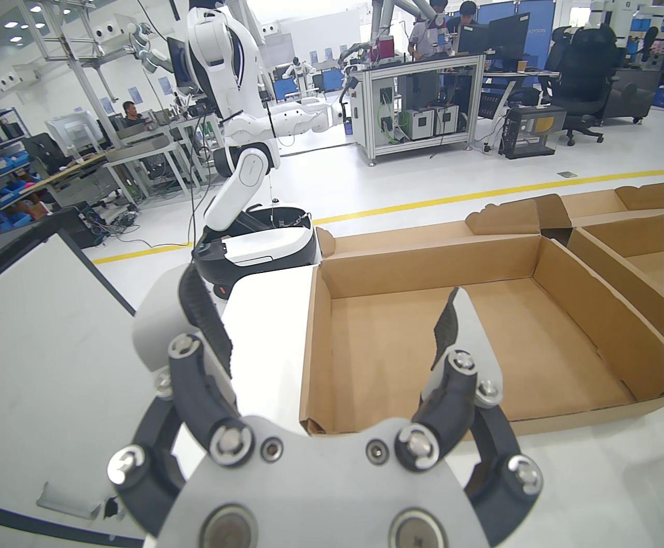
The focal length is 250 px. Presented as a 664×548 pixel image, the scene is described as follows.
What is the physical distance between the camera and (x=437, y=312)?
0.332 meters

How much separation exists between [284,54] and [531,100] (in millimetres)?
4072

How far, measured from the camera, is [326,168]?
9.674 ft

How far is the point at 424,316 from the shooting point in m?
0.330

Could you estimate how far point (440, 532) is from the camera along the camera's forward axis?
45mm

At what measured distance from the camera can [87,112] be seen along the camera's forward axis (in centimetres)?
277.0

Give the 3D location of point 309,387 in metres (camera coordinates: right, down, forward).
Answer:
(-0.012, 0.095, 0.212)

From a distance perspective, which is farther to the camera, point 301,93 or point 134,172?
point 301,93

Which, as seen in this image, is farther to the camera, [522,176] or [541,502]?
[522,176]

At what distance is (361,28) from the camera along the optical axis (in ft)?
13.119

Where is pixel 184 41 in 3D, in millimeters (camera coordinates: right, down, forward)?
(-513, -869, 843)

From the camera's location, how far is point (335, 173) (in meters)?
2.804

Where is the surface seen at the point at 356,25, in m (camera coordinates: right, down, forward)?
(0.553, -4.303, 3.977)

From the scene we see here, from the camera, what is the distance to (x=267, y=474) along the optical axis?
54 millimetres

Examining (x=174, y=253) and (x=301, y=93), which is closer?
(x=174, y=253)

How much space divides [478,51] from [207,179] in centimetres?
349.3

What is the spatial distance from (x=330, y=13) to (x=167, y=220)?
4.434 m

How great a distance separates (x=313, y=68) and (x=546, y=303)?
18.796 feet

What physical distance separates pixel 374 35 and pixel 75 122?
3.530m

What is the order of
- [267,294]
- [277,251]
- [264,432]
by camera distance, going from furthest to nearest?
1. [277,251]
2. [267,294]
3. [264,432]

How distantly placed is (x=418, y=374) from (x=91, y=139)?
4.228 m

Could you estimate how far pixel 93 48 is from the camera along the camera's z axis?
2.578 m

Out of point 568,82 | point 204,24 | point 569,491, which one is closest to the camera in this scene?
point 569,491
